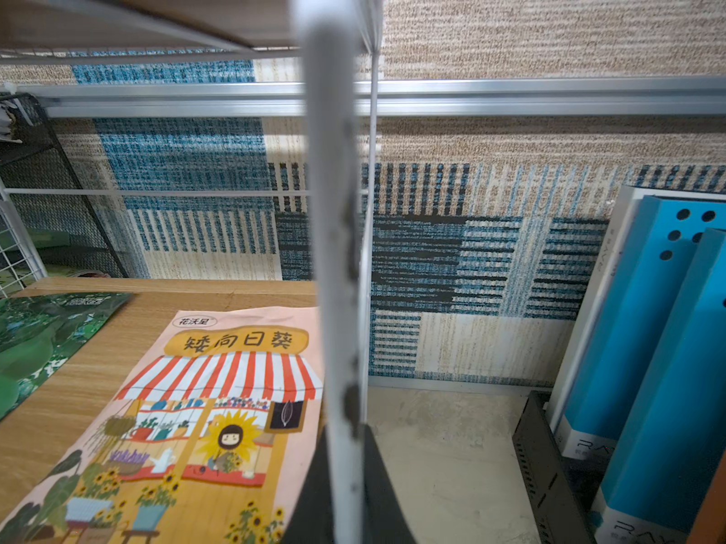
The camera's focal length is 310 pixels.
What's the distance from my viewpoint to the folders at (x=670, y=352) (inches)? Close to 8.8 inches.
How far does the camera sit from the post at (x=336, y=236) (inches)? The post at (x=336, y=236) sits about 1.6 inches away.
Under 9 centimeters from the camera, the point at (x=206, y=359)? no
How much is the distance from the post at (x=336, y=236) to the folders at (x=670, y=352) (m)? It comes to 0.287 meters.
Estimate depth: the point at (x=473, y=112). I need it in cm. It's roughly 30.9 centimeters from the lens.
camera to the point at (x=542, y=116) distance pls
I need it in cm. Its depth is about 34.5 centimeters.
